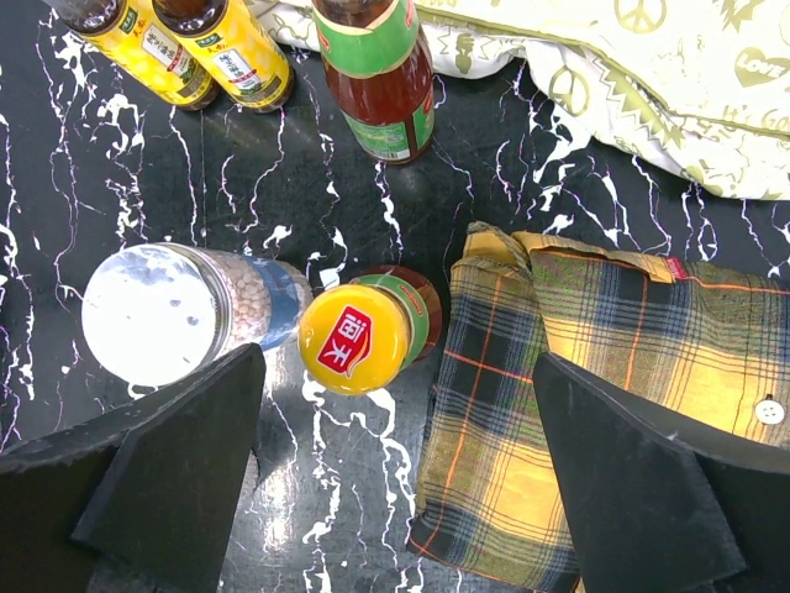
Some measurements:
How distant is the yellow-capped sauce bottle seen at <220, 31> from the gripper fingertips? [cm] Answer: 19.7 centimeters
Is the plaid cloth seen at <693, 336> located at the right of the gripper, in this picture? Answer yes or no. Answer: yes
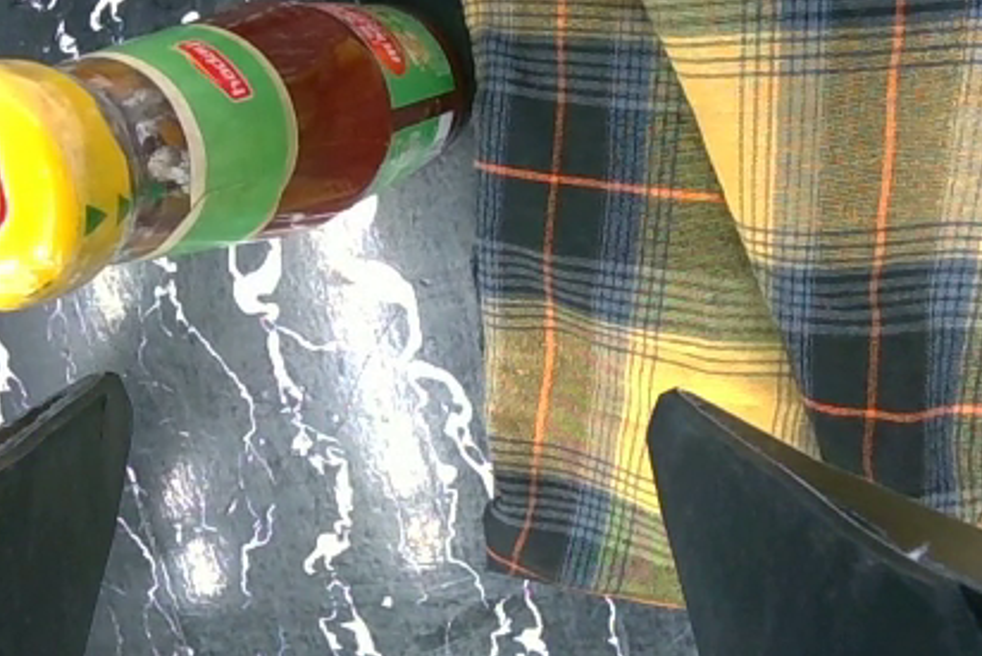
How distant is the bottle seen at <241, 125> from the gripper fingertips? [cm] Answer: 5.3 centimeters
Is the plaid cloth seen at <813, 98> located at the right of the gripper, in this picture? Answer yes or no. Answer: yes
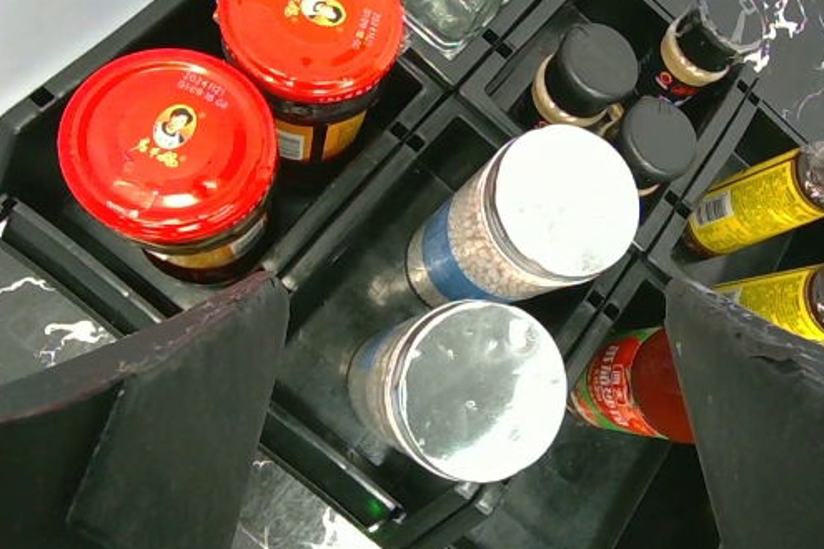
How distant is the black tray seen at <521, 50> from the gripper fingertips? [cm] Answer: 20.7 centimeters
Is the yellow-capped bottle seen at <813, 180> located at the right of the gripper, in this picture? Answer yes or no. Answer: yes
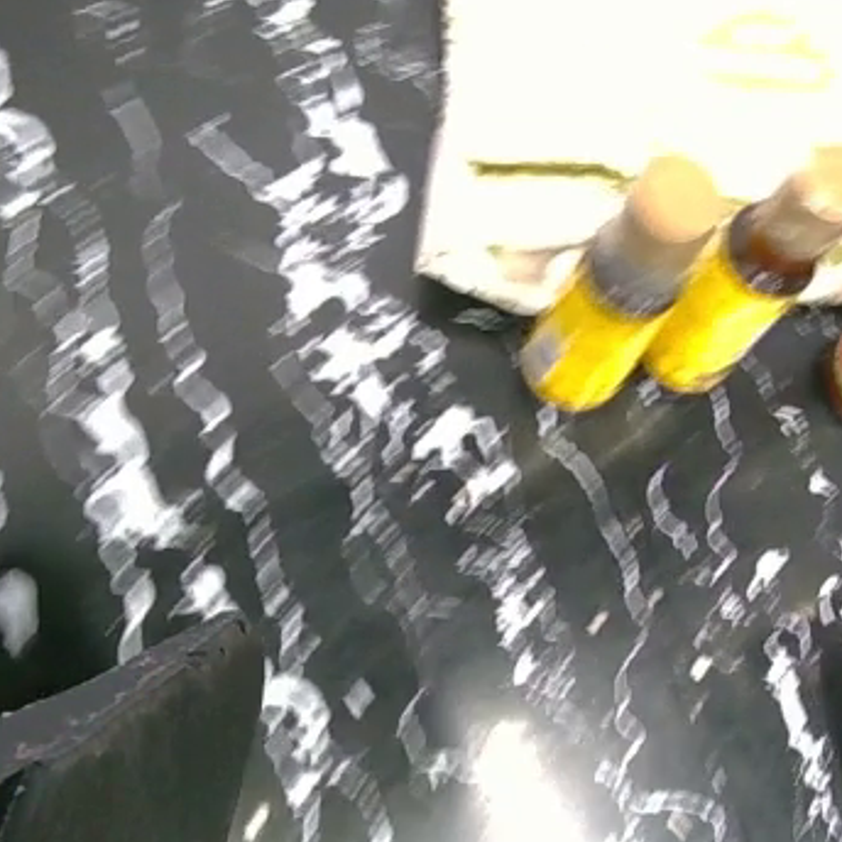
How distant is the yellow-capped sauce bottle seen at <591, 339> from the gripper fingertips? [cm] Answer: 21.1 centimeters
